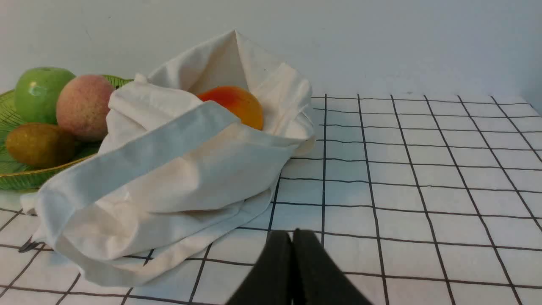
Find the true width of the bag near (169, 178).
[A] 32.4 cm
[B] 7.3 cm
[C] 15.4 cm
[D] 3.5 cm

C

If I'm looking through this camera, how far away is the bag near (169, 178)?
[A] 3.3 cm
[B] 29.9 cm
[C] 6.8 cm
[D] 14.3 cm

B

